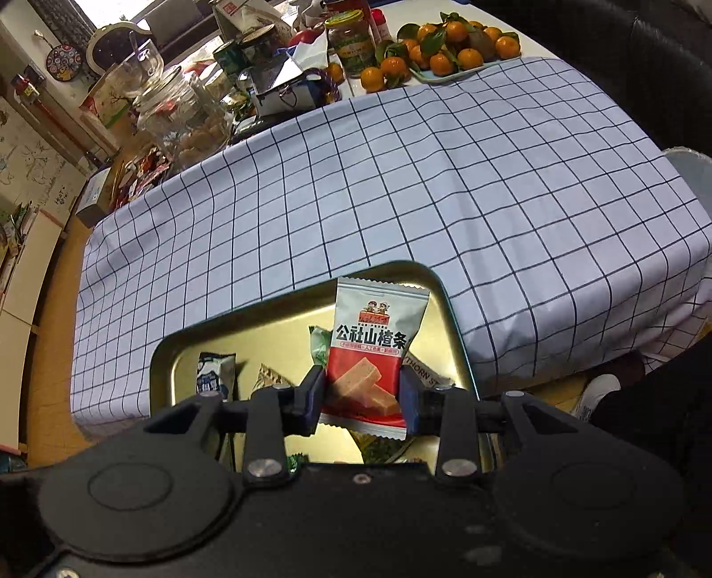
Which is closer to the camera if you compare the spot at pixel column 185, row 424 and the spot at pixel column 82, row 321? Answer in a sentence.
Of the spot at pixel column 185, row 424 and the spot at pixel column 82, row 321, the shallower in depth is the spot at pixel column 185, row 424.
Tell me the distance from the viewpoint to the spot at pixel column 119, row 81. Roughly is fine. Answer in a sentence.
The image puts the spot at pixel column 119, row 81 at a depth of 35cm.
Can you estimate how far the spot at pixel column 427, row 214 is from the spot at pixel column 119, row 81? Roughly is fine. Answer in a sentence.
The direct distance between the spot at pixel column 119, row 81 and the spot at pixel column 427, row 214 works out to 53cm.
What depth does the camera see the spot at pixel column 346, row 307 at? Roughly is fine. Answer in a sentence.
The scene depth at the spot at pixel column 346, row 307 is 15cm.
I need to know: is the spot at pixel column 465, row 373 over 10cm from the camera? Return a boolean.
true
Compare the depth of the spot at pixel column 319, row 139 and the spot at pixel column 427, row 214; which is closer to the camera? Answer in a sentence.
Out of the spot at pixel column 319, row 139 and the spot at pixel column 427, row 214, closest to the camera is the spot at pixel column 427, row 214.
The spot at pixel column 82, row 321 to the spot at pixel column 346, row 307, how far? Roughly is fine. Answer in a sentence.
As the crow flies, the spot at pixel column 82, row 321 to the spot at pixel column 346, row 307 is 65cm.
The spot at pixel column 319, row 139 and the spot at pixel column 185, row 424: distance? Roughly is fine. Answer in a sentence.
The direct distance between the spot at pixel column 319, row 139 and the spot at pixel column 185, row 424 works out to 45cm.
